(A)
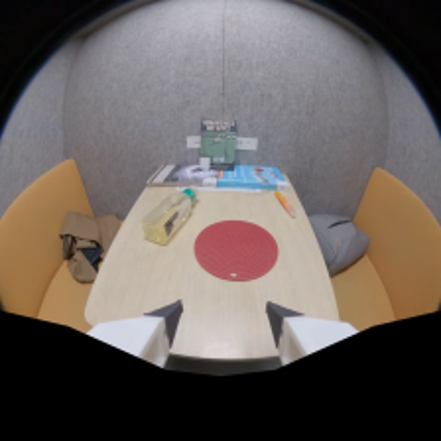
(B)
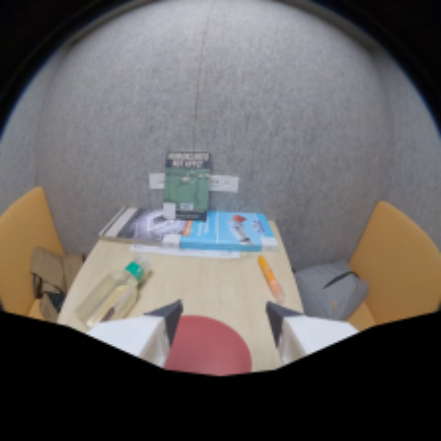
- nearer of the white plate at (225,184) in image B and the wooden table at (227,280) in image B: wooden table
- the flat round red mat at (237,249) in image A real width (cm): 16.6
